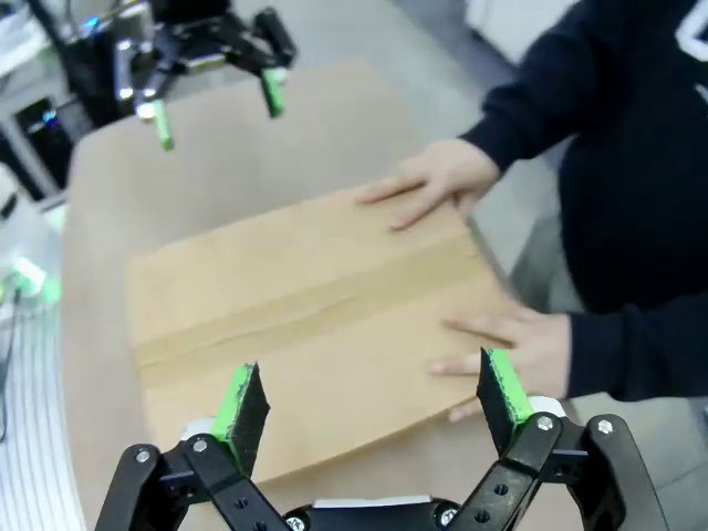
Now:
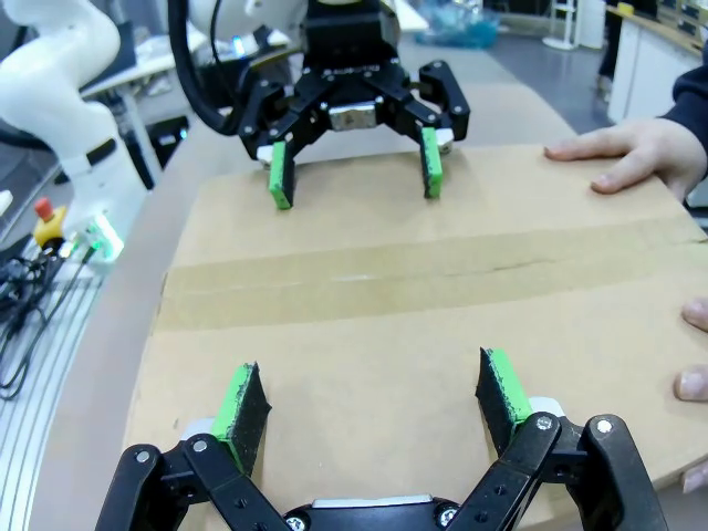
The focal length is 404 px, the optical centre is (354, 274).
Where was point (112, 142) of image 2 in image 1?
[14, 197]
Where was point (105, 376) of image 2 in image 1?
[94, 410]
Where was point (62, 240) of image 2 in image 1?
out of view
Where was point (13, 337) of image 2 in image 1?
out of view
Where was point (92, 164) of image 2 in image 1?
[2, 222]
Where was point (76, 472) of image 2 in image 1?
[105, 484]
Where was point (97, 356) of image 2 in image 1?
[81, 397]
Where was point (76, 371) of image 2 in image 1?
[70, 412]
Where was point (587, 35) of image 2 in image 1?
out of view
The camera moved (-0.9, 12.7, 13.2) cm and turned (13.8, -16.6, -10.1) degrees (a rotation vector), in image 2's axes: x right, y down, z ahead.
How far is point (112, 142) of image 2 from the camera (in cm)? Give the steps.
Same point in image 1: (14, 197)
Lens distortion: too large to triangulate
Estimated depth ≈ 50.5 cm
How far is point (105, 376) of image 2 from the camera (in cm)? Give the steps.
Same point in image 1: (94, 410)
Lens distortion: too large to triangulate
Estimated depth ≈ 29.5 cm
